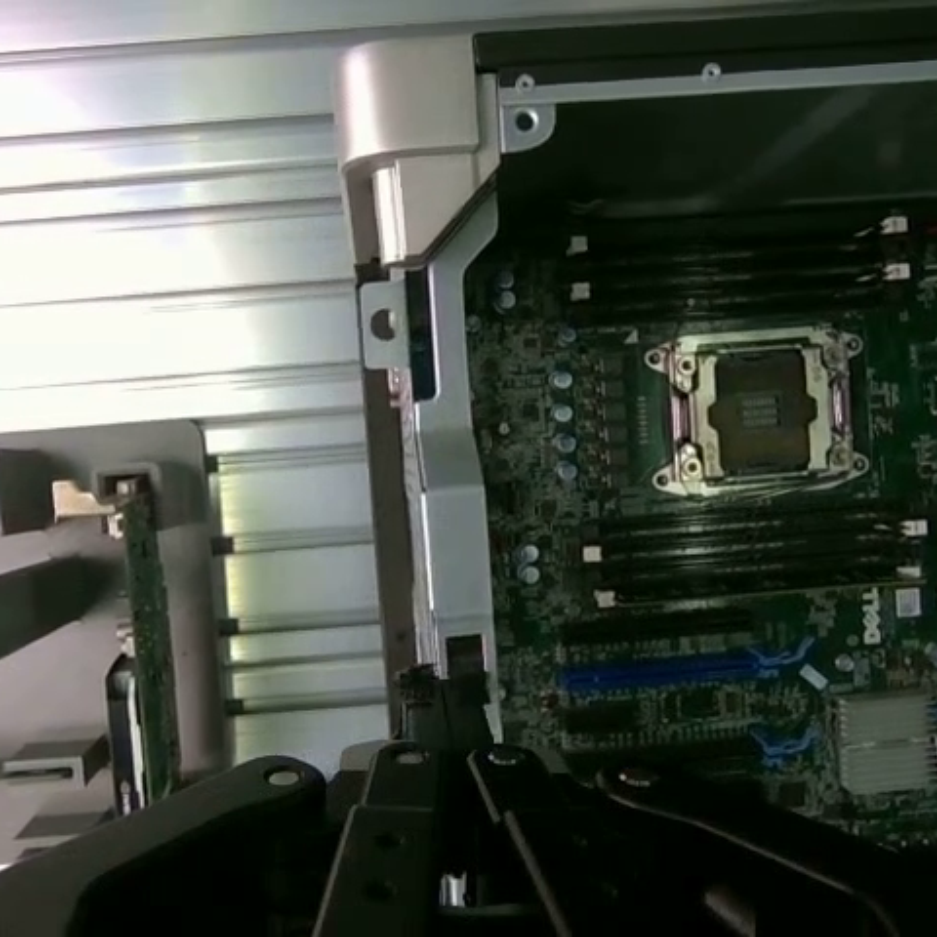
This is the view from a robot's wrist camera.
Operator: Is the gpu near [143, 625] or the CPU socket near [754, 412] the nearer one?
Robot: gpu
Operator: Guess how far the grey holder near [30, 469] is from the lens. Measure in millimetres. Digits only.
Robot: 348
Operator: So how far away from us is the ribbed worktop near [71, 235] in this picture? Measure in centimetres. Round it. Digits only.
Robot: 36
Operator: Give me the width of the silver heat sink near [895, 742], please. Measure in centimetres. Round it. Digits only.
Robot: 5
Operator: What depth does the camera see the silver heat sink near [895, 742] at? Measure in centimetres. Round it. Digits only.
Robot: 35
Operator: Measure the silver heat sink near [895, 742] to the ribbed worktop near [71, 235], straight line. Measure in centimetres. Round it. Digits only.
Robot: 45
